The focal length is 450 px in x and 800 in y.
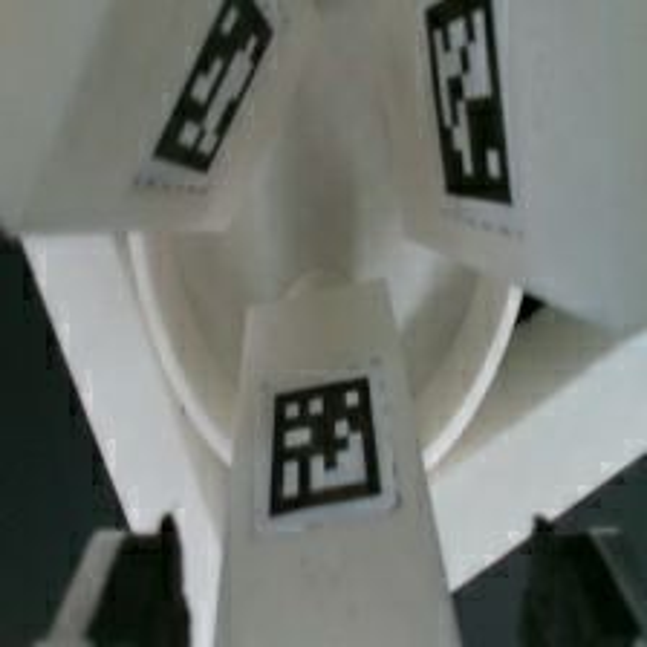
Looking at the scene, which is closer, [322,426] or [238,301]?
[322,426]

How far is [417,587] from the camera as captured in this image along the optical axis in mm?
68

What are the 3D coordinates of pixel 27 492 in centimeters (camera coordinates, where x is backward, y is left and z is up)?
(-15.7, 10.3, -3.4)

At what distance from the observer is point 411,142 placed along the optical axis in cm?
10.2

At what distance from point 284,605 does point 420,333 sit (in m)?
0.079

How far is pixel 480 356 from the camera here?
0.393 feet

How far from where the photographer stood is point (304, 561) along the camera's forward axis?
73 millimetres

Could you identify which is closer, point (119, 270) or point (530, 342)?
point (119, 270)

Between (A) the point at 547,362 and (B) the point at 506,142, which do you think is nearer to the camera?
(B) the point at 506,142

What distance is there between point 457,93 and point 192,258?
8.1cm

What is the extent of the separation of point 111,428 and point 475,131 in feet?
0.327

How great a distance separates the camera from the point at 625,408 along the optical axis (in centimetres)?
12.0

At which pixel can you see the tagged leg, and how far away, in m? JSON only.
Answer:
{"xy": [333, 434], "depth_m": 0.087}

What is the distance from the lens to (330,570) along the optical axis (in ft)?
0.234

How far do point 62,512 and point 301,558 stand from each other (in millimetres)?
124

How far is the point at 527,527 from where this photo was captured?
0.413 feet

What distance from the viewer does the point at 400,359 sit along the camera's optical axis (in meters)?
0.097

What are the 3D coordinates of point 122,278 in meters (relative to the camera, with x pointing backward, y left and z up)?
(-0.115, 0.051, 0.006)
